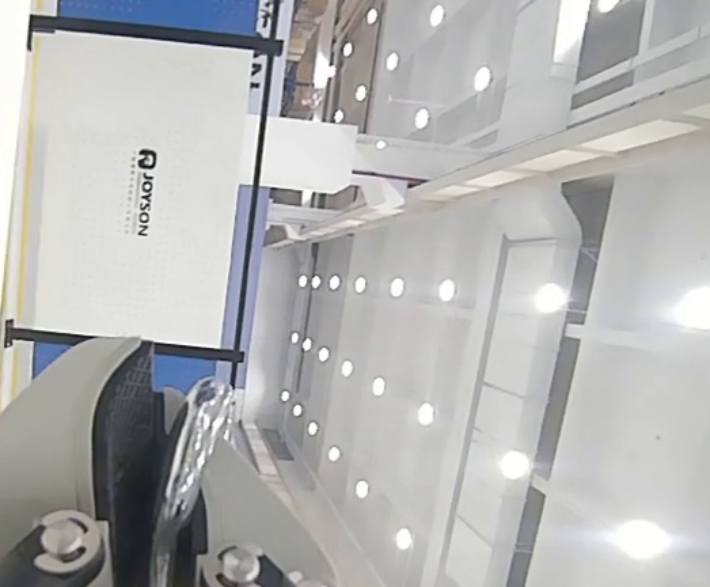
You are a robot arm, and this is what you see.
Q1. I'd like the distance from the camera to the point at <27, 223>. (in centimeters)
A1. 304.7

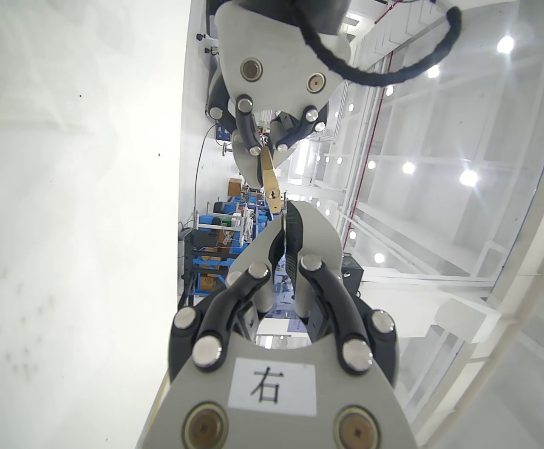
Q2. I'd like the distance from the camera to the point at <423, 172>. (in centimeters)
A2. 478.1

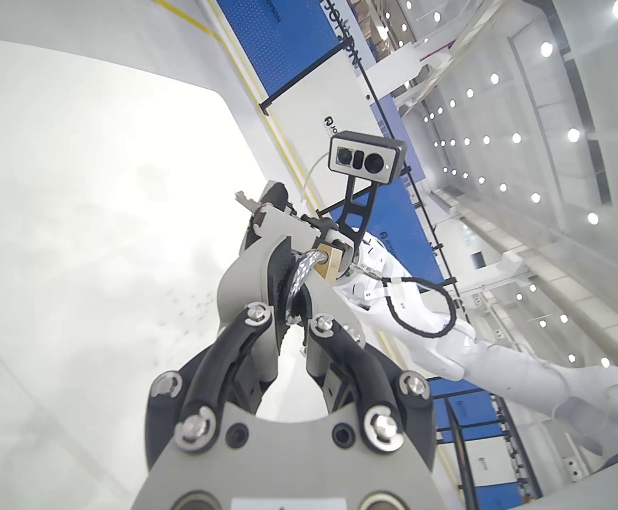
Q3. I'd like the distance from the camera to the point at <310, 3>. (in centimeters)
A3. 249.7

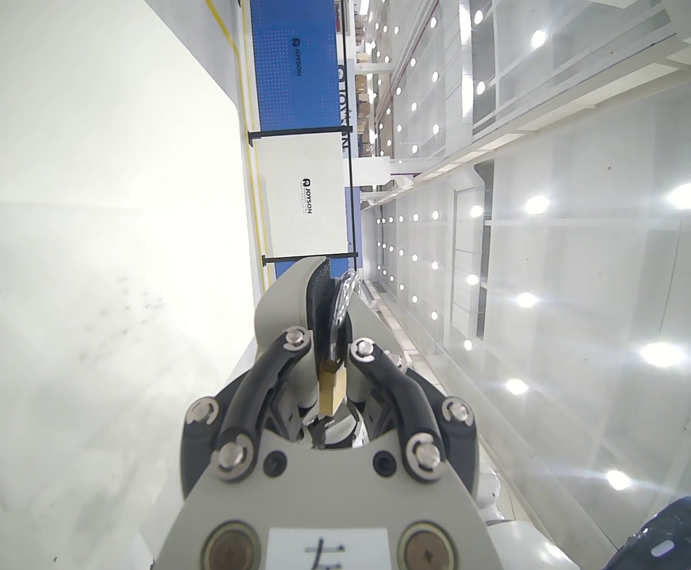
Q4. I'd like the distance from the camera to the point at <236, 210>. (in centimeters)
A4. 61.1

